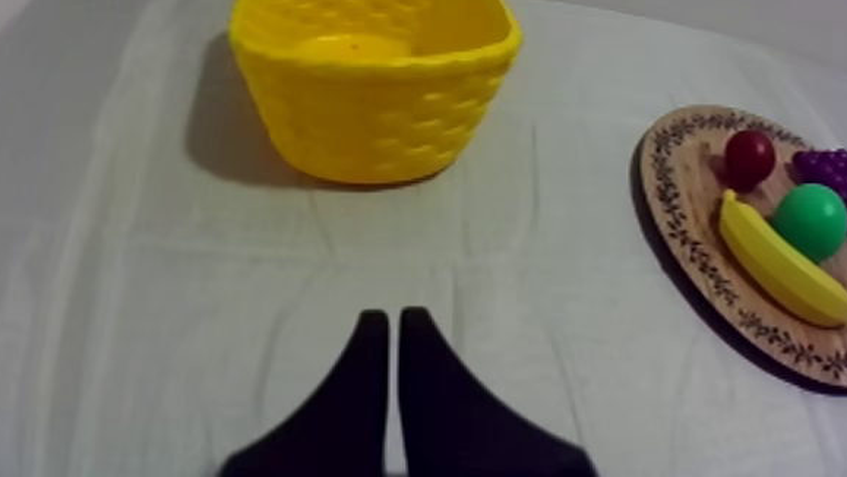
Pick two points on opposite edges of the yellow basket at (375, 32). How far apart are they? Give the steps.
Physical size ≈ 17.3 cm
Edge pixels: (232, 41), (505, 72)
Size in pixels = √((505 - 232)² + (72 - 41)²) = 275 px
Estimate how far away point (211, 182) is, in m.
0.393
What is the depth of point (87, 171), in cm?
38.9
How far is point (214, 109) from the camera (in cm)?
45.3
